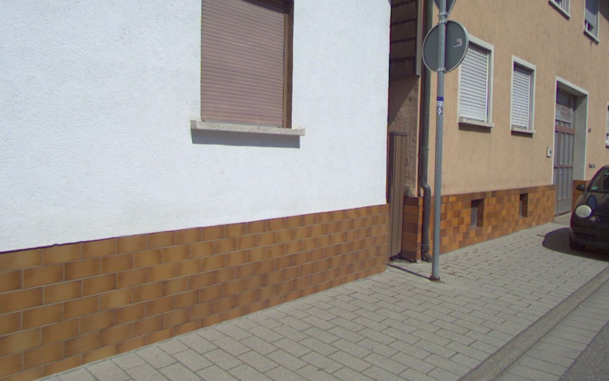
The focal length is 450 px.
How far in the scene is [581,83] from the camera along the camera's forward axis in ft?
41.9

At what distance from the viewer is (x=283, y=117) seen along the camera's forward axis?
4407mm

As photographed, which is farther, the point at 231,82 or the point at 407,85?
the point at 407,85

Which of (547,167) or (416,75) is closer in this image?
(416,75)

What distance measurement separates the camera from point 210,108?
12.1 feet

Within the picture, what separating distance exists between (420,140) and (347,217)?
2000 mm

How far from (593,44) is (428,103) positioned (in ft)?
33.9

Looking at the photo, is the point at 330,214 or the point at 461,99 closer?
the point at 330,214

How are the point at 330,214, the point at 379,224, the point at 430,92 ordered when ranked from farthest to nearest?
the point at 430,92 > the point at 379,224 > the point at 330,214

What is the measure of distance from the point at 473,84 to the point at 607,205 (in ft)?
8.73

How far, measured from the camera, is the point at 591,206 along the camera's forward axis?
25.4 feet

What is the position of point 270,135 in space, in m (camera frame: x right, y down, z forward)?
(-0.32, -0.50, 4.16)

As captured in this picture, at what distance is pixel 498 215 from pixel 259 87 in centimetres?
604

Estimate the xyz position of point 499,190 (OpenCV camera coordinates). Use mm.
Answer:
(3494, -24, 8525)

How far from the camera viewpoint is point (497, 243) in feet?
25.9

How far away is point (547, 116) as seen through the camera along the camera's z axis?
10694 mm

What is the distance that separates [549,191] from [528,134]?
176 centimetres

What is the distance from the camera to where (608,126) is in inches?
616

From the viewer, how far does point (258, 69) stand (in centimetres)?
406

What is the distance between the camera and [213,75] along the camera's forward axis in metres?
3.69

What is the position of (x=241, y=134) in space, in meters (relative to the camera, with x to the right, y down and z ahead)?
(-0.56, -0.47, 3.89)

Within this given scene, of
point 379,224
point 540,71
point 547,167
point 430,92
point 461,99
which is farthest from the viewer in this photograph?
point 547,167

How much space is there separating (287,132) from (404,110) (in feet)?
9.28
